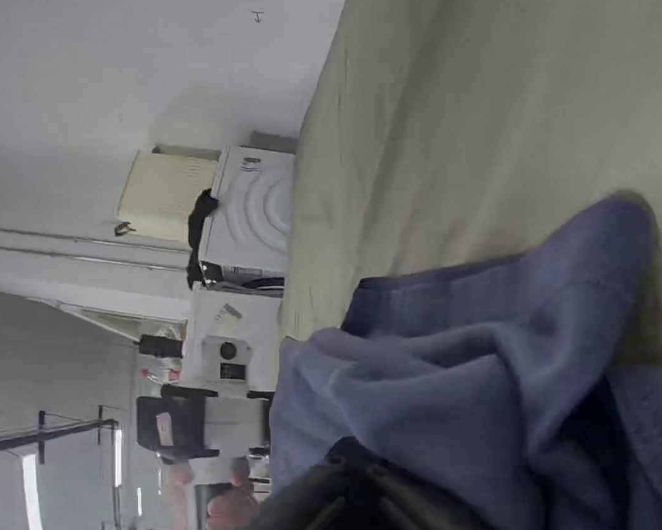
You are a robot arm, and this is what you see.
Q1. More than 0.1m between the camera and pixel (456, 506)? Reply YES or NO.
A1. NO

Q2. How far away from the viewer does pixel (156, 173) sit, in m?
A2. ~1.59m

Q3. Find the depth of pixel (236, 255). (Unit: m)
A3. ~1.32m

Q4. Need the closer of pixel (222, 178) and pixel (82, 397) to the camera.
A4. pixel (222, 178)

